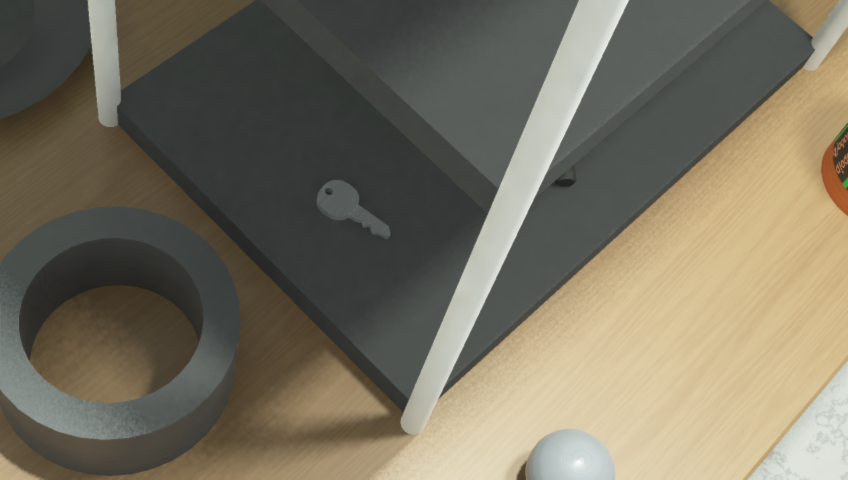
The distance from the camera to the point at (110, 390) is 23.8 inches.
Seen from the camera, the key at (348, 207) lies at a depth of 25.3 inches.
From where the picture was taken, the point at (302, 3) is about 18.1 inches away.
The distance of the point at (65, 278) from the key at (348, 207) is about 5.3 inches.
The distance of the point at (619, 200) from the point at (626, 434) is about 4.6 inches.
A straight line from the point at (3, 4) to the point at (110, 390) would be 8.5 inches long.
